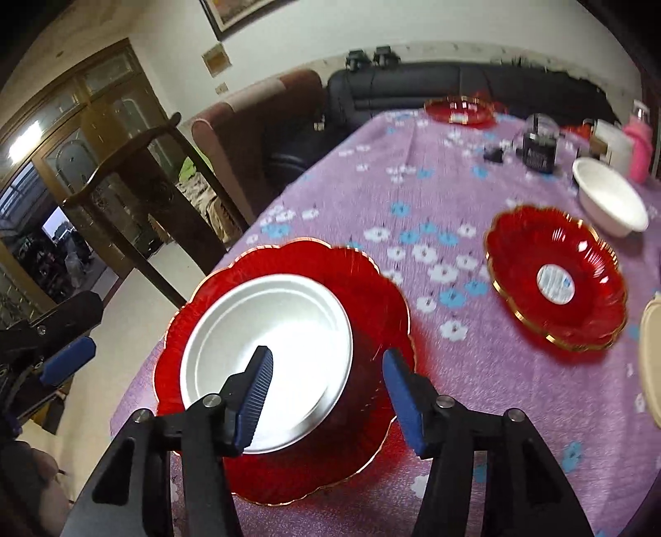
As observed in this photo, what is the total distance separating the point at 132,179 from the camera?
0.487m

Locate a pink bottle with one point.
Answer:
(641, 145)

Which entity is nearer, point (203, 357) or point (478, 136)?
point (203, 357)

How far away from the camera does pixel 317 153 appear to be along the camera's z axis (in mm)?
1181

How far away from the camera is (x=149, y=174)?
1.734ft

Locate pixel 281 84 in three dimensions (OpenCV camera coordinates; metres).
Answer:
(-0.261, -1.181, 1.128)

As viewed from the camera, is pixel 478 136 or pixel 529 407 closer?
pixel 529 407

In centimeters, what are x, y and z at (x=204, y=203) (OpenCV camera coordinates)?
(-81.3, -54.9, 149.1)

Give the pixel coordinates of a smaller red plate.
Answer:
(553,281)

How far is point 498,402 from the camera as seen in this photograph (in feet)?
0.427

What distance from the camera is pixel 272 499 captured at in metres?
0.095

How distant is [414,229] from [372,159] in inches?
7.45

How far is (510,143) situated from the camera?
0.311 metres

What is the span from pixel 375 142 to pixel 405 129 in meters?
0.090

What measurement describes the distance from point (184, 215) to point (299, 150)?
0.778 m

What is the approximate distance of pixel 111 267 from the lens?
6.798 feet

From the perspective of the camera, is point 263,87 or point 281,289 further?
point 263,87

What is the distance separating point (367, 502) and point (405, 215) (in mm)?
274

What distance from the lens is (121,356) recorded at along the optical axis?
1.447 m

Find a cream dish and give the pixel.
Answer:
(651, 352)
